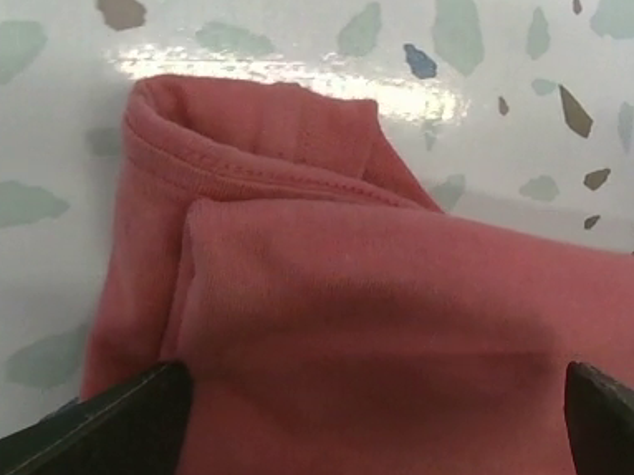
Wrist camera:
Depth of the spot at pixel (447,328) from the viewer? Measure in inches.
5.8 inches from the camera.

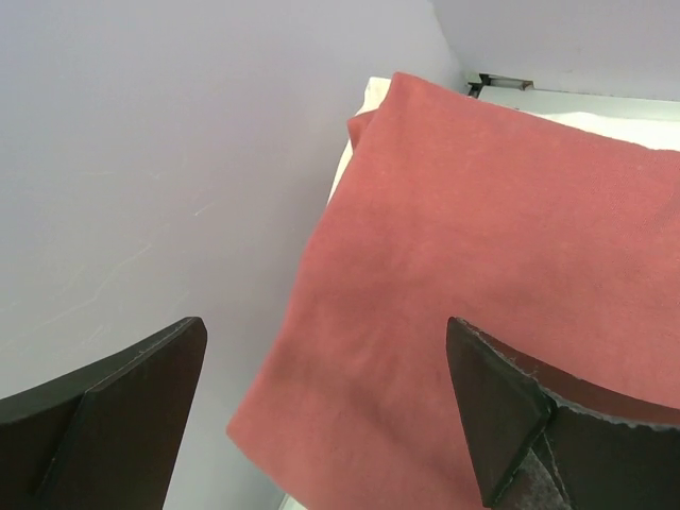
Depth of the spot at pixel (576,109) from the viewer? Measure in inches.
11.3 inches from the camera.

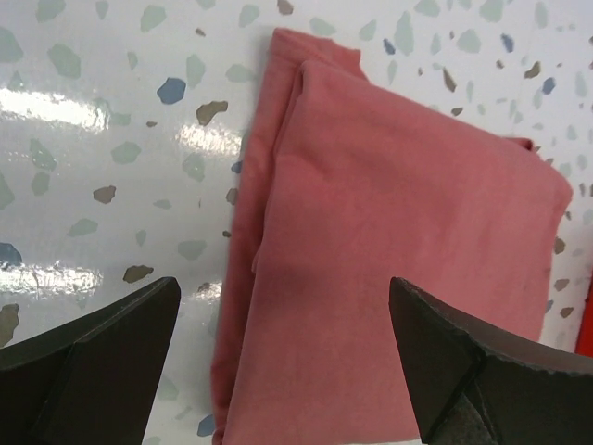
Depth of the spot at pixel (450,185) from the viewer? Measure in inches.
8.6 inches from the camera.

